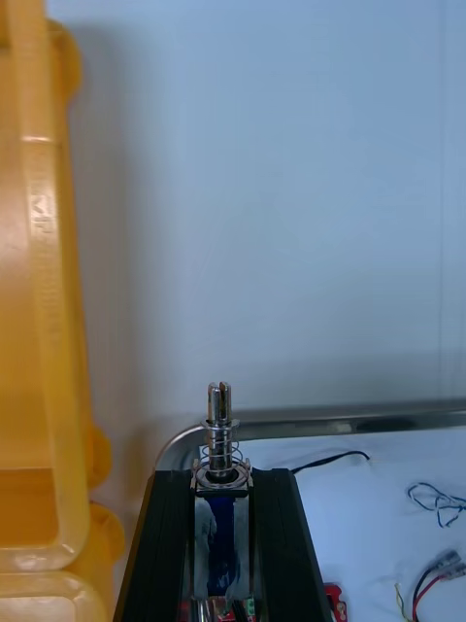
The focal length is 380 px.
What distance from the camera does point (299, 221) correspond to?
24.2 cm

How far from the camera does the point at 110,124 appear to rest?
234 millimetres

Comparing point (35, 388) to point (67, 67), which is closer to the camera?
point (67, 67)

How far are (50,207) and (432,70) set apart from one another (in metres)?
0.237

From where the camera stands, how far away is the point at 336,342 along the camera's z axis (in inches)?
9.89

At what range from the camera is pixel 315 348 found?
251mm

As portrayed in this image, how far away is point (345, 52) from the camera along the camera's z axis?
0.230 meters

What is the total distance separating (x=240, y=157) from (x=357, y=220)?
0.084 m

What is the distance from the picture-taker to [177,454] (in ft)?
0.744

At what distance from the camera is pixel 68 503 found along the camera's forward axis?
19.0cm

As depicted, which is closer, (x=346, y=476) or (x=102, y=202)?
(x=102, y=202)

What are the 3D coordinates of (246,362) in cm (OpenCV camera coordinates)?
(1.5, 4.0, 25.2)

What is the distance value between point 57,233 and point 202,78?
135 mm

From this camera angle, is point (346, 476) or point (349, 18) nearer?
point (349, 18)

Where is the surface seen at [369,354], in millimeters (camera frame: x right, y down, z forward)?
(97, 35, 252)

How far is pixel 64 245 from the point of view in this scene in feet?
0.578

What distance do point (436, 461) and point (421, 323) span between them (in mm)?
97

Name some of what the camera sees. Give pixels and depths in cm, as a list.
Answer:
- orange bin wall (39,293): 17.6 cm
- metal tray (369,421): 24.9 cm
